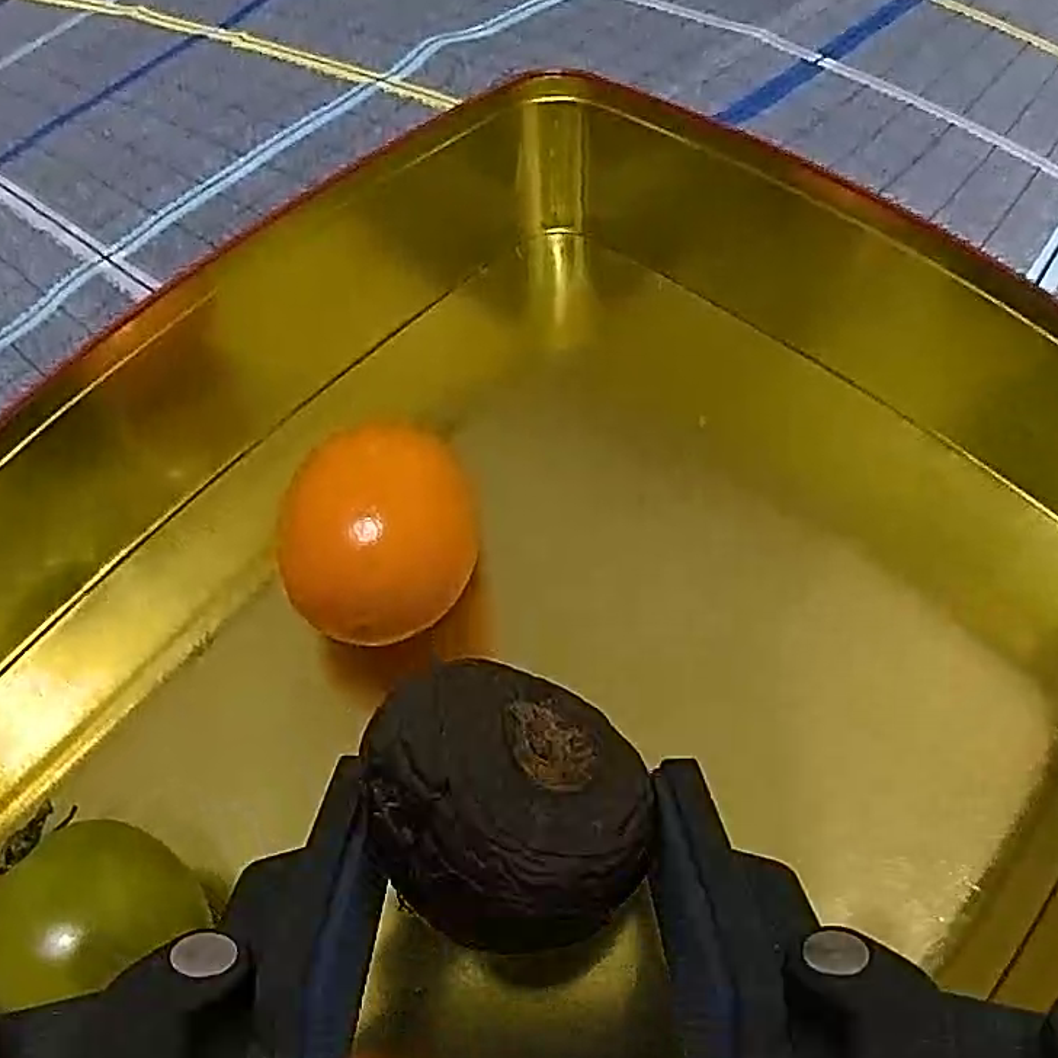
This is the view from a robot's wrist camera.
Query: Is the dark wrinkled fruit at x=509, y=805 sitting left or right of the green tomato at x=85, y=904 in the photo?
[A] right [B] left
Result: A
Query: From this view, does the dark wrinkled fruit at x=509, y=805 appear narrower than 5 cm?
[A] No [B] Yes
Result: B
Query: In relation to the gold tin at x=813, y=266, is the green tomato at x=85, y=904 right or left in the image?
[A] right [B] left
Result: B
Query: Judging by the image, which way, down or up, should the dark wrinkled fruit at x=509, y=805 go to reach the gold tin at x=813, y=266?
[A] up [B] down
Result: A
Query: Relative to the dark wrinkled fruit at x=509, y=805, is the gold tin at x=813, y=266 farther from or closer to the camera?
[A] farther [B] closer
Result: A
